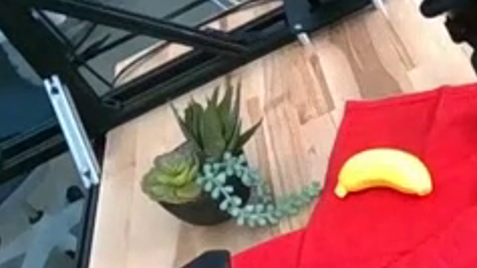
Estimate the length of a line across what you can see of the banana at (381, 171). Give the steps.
True size ≈ 8.2 cm
Edge pixels: (340, 172), (427, 170)
Apparent size = √((427 - 340)² + (172 - 170)²) = 87 px
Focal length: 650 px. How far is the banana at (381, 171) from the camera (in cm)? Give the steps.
Distance from the camera = focal length × true size / apparent size = 650 × 8.2 / 87 = 61.3 cm
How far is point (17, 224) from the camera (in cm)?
224.5
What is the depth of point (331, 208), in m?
0.61
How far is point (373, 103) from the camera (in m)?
0.70
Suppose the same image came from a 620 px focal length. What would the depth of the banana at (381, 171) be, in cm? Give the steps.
Distance from the camera = focal length × true size / apparent size = 620 × 8.2 / 87 = 58.4 cm
